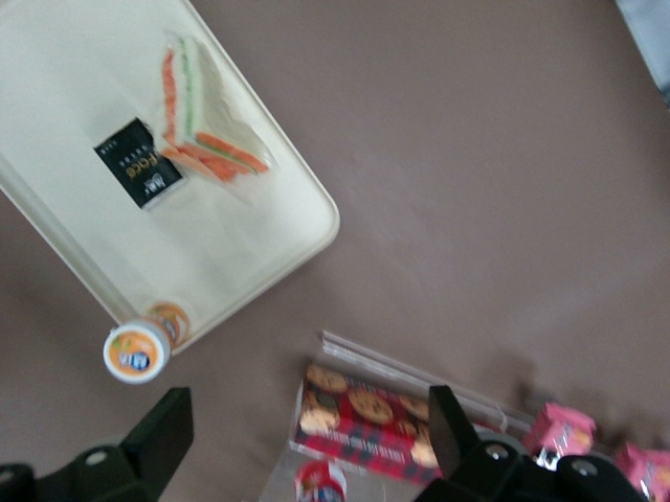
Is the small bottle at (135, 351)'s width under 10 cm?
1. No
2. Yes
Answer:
2
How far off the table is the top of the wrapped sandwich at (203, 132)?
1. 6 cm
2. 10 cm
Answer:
2
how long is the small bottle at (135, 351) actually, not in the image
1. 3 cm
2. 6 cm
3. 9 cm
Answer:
3
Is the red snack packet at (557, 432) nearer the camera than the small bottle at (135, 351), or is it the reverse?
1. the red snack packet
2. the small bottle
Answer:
2
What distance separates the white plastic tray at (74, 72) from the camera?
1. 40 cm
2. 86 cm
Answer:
1
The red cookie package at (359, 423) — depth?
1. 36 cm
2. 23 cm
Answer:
1
